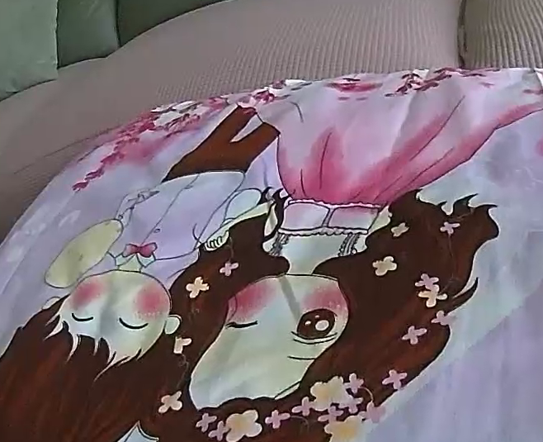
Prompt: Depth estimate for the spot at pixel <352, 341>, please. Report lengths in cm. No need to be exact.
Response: About 23 centimeters.

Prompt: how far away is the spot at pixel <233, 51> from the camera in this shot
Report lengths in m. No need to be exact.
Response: Estimated at 0.68 meters.

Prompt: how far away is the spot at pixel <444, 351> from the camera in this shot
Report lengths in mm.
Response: Estimated at 205 millimeters.

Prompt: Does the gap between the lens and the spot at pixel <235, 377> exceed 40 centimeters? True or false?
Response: False.

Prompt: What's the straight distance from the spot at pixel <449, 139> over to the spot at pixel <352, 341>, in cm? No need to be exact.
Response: The distance is about 18 centimeters.

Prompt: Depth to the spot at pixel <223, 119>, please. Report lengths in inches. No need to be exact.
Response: That's 18 inches.

